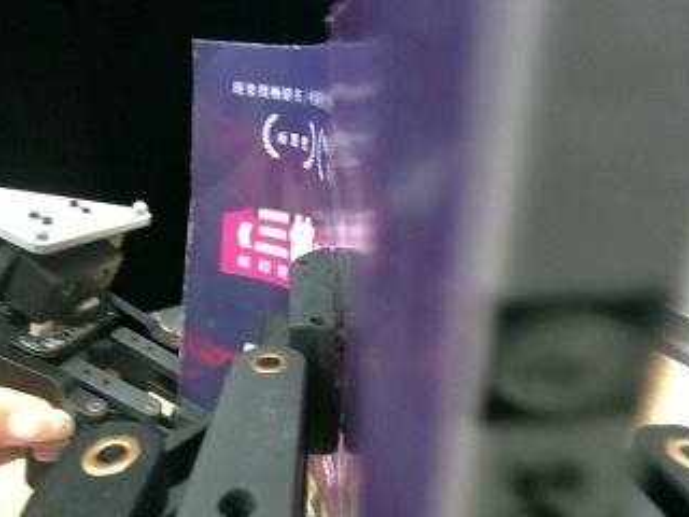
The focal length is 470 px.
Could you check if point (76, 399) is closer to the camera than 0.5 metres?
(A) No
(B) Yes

B

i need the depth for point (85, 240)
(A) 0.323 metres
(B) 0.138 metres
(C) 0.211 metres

C

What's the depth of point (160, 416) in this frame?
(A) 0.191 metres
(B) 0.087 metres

A

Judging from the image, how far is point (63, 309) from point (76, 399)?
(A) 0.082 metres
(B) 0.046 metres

B

